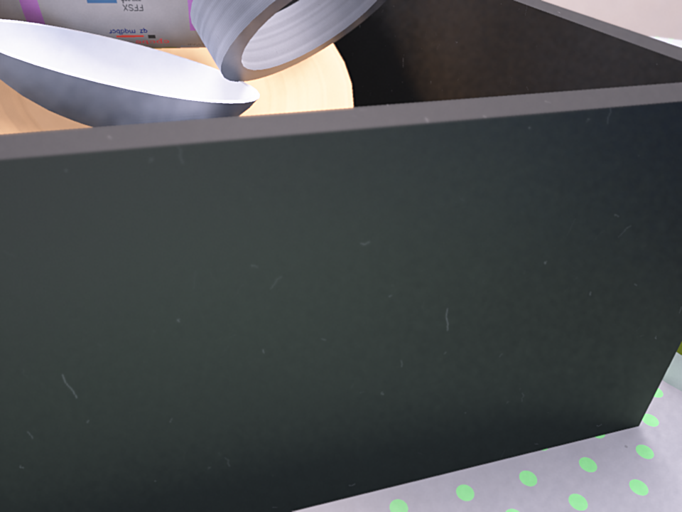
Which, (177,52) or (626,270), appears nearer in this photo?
(626,270)

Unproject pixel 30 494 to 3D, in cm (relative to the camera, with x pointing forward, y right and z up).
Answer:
(13.3, -7.5, -5.7)

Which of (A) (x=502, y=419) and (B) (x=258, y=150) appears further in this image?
(A) (x=502, y=419)

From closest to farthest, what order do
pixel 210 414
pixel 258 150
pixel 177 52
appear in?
pixel 258 150 → pixel 210 414 → pixel 177 52

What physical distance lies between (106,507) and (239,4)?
0.169 metres

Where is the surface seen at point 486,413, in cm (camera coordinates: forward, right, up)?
(16.6, 4.4, -4.7)

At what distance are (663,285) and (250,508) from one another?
0.134 metres

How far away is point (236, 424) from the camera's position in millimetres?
139

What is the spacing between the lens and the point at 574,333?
0.156 metres

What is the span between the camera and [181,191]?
10.0 centimetres

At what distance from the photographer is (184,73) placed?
27.4 cm

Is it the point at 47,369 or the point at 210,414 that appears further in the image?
the point at 210,414

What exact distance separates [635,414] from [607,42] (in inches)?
4.88

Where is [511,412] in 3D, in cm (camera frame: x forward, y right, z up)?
(16.9, 5.2, -4.8)

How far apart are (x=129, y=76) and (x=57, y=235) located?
196 mm

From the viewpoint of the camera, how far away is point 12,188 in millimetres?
92

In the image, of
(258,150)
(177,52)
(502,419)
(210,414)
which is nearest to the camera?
(258,150)

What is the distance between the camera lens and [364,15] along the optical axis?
0.271m

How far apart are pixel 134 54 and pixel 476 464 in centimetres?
24.0

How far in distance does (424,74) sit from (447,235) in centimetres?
20.5

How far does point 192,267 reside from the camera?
4.32 inches

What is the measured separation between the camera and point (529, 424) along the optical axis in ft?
0.577

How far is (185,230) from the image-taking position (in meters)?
0.105
